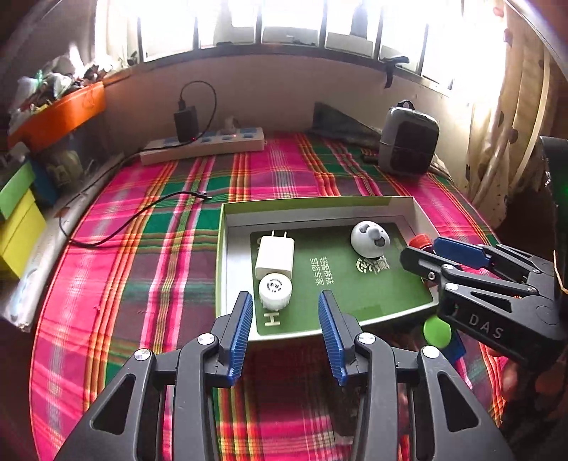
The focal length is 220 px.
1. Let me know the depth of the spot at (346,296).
It's 194 mm away.
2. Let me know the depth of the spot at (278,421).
It's 120 mm away.
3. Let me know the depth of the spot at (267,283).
It's 179 mm away.
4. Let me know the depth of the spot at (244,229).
It's 244 mm away.
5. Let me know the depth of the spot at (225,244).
It's 221 mm away.
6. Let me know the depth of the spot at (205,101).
It's 393 mm away.
